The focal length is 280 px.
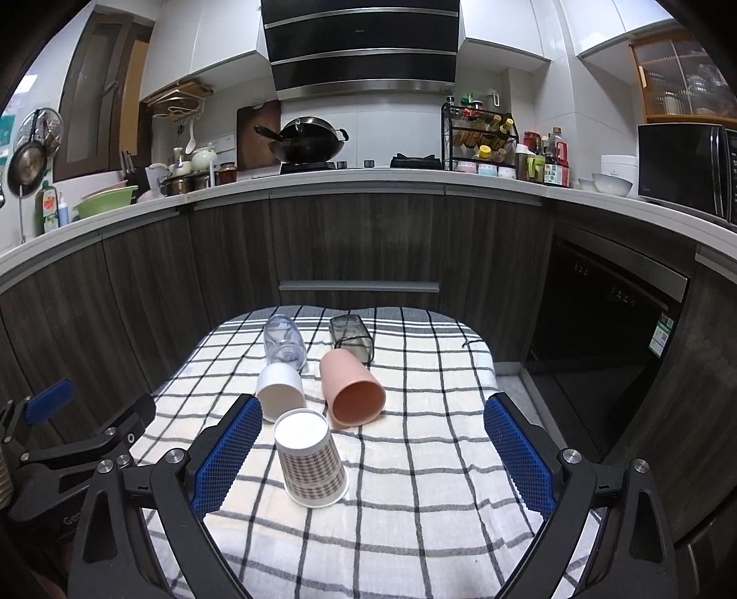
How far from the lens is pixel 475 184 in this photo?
78.7cm

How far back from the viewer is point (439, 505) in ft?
0.793

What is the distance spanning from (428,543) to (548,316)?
914 millimetres

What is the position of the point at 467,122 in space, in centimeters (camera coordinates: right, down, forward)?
(43.0, -87.9, 101.2)

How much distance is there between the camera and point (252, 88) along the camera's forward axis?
42.23 inches

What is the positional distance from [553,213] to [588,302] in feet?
1.179

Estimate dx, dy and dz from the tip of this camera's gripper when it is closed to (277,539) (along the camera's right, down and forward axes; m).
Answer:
(-0.093, 0.181, 0.072)

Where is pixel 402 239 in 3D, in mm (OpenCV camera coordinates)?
(99, -257, 917)

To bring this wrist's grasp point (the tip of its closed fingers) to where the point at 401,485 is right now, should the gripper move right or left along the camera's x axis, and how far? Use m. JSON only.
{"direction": "right", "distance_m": 0.030}

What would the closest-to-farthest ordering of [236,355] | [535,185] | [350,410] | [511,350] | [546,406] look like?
[350,410] < [236,355] < [535,185] < [546,406] < [511,350]

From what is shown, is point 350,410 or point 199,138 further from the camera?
point 199,138

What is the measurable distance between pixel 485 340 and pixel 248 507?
40.29 inches

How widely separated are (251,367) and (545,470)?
486 millimetres

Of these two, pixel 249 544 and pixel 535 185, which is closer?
pixel 249 544

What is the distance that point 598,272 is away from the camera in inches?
22.56

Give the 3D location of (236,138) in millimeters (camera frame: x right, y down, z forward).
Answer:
(-759, -991, 1218)

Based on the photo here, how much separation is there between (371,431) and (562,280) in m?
0.800

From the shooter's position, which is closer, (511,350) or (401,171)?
(401,171)

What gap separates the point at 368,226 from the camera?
90.3cm

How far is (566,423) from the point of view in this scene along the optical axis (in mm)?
692

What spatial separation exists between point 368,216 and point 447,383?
2.116 ft

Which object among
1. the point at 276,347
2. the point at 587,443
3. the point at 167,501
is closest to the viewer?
the point at 167,501

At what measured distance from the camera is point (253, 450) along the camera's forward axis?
30.5 centimetres

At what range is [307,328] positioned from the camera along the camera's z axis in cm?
59.9

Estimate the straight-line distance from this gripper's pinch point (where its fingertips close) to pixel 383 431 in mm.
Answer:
245

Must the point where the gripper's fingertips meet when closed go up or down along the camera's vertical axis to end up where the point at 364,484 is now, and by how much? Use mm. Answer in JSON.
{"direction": "down", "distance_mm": 147}

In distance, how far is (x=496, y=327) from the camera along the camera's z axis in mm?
1033
